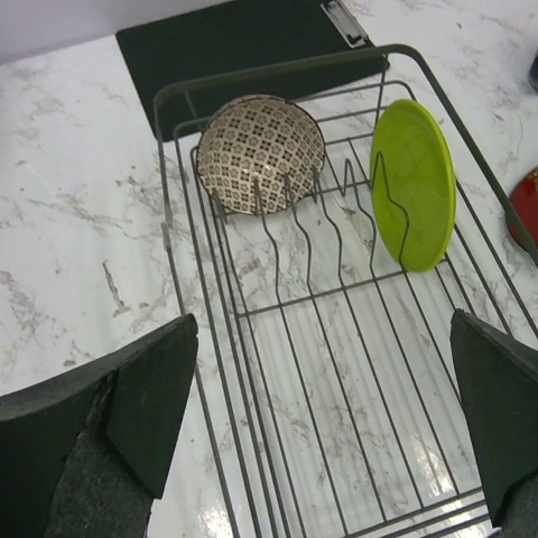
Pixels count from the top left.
Want to know: the lime-green plate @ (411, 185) or the speckled beige-grey round bowl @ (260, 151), nearer the gripper tips? Answer in JSON. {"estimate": "lime-green plate"}
